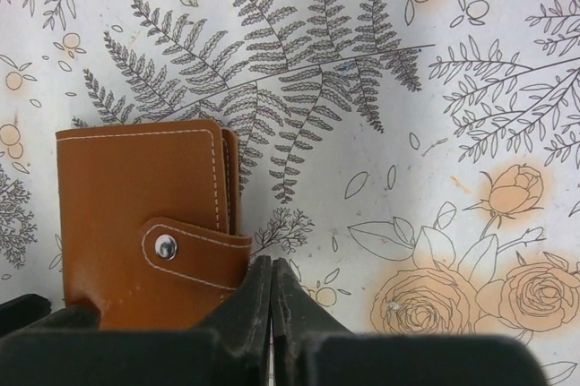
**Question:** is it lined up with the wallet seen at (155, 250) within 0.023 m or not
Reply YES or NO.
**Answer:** NO

